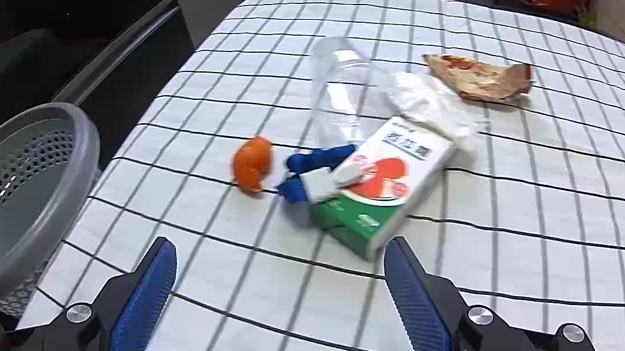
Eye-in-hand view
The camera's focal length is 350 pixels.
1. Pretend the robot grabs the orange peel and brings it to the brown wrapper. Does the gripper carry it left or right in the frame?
right
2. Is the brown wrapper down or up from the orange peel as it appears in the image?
up
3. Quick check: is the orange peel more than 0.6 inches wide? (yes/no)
yes
